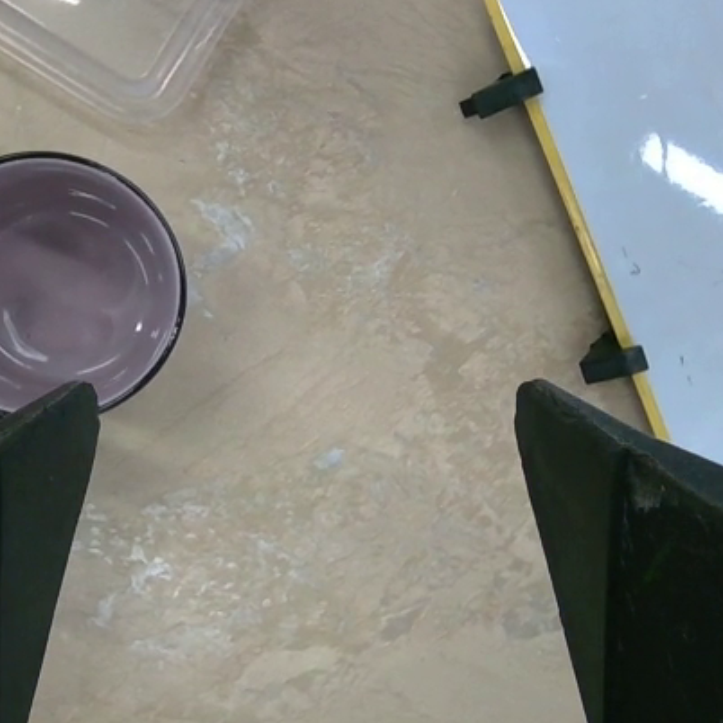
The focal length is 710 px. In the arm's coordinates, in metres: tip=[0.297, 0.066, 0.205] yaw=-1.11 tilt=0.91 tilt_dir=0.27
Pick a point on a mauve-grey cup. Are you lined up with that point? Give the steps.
Mauve-grey cup: at (44, 277)
Spot straight below the gripper: (213, 349)
Offset right in the image ≈ -0.074 m
Offset up in the image ≈ 0.032 m
Image right, in the arm's axes = (cos(yaw), sin(yaw)) = (cos(-1.11), sin(-1.11)) = (0.445, -0.896)
Image up, in the arm's axes = (-sin(yaw), cos(yaw)) = (0.896, 0.445)
Move = offset right × image right + offset up × image up = -0.074 × (0.445, -0.896) + 0.032 × (0.896, 0.445) = (-0.004, 0.081) m
New position = tip + move = (0.297, 0.066) + (-0.004, 0.081) = (0.293, 0.147) m
Distance to move = √((-0.004)² + 0.081²) = 0.081 m
Lined up (within 0.02 m)? 0.081 ≥ 0.02, so no
